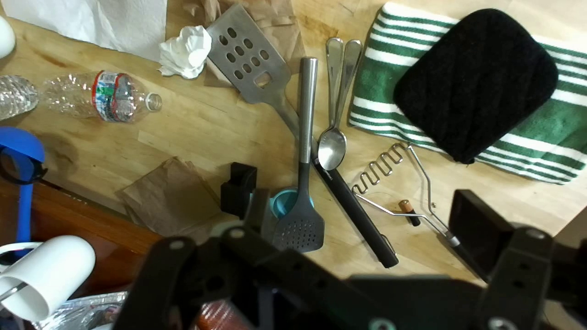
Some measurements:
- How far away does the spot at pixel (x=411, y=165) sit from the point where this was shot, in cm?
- around 52.5 centimeters
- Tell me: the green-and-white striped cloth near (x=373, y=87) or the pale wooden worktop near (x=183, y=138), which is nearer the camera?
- the green-and-white striped cloth
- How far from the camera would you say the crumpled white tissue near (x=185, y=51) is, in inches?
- around 18.4 inches
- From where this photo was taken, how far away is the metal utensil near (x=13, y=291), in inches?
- around 17.3 inches
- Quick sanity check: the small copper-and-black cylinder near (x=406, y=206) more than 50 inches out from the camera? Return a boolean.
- false
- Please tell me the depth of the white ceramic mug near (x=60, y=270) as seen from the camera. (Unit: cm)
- around 45.5 centimeters
